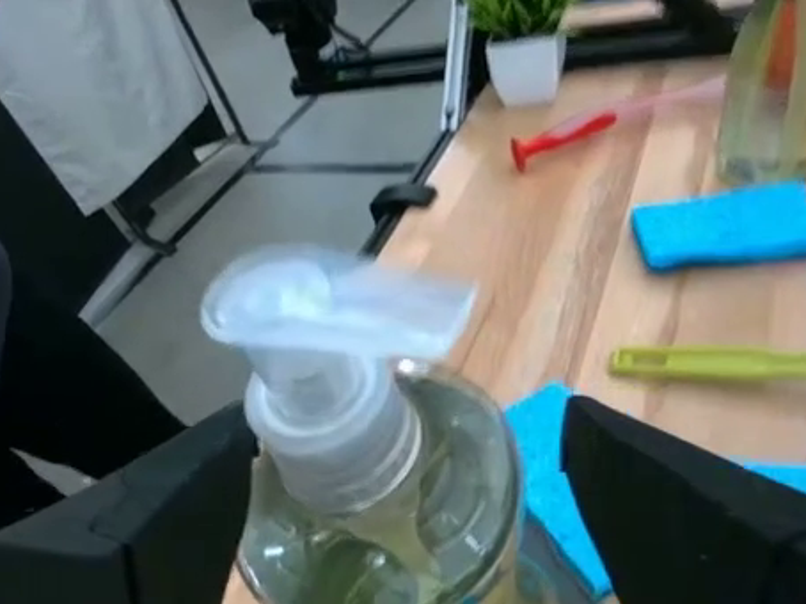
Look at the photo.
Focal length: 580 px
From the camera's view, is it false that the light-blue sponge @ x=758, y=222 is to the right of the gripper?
no
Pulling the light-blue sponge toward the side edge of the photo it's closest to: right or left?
right
